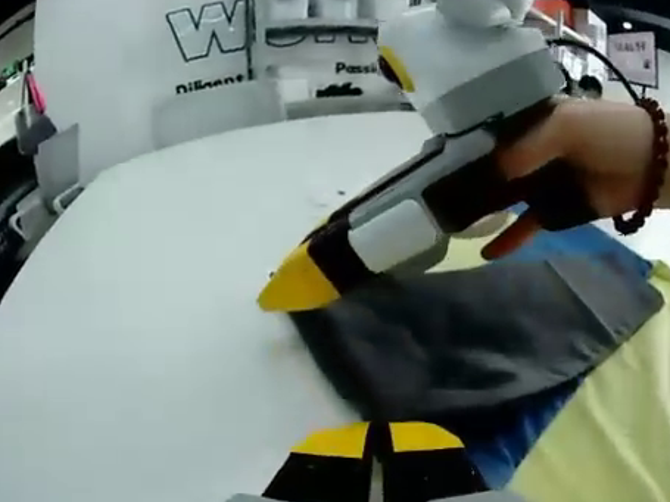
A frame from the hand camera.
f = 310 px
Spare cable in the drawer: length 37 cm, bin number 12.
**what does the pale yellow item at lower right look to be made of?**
fabric

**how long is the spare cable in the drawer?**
The spare cable is 37 cm long.

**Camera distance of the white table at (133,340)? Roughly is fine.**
18 centimetres

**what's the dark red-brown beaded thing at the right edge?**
It's a beaded bracelet worn on a person's wrist.

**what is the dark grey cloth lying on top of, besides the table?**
blue and pale yellow cloth

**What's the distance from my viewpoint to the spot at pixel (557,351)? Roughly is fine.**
14 centimetres

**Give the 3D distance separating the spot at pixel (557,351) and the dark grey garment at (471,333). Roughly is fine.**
5 centimetres

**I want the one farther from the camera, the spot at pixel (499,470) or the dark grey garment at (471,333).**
The dark grey garment at (471,333)

